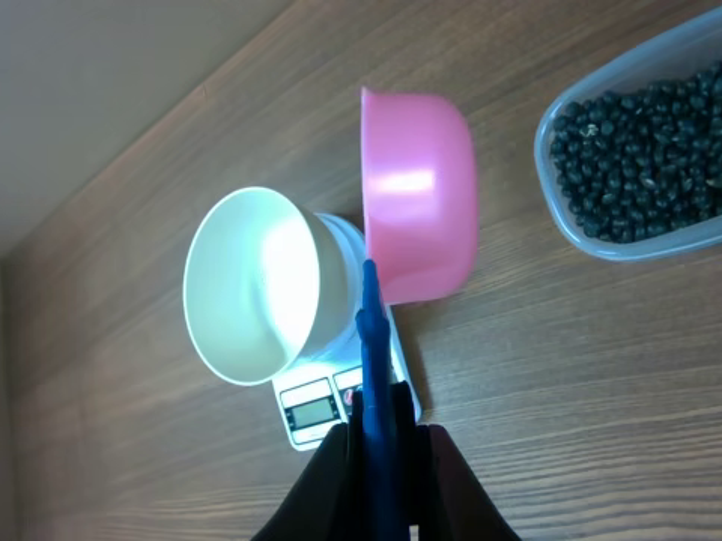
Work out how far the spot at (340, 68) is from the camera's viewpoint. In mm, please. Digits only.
505
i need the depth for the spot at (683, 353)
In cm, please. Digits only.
31.2
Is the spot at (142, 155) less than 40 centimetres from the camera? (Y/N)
N
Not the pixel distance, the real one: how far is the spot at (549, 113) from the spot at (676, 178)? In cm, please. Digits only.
8.4
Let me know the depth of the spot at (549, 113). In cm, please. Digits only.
30.2
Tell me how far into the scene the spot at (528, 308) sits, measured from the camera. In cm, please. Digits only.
37.6
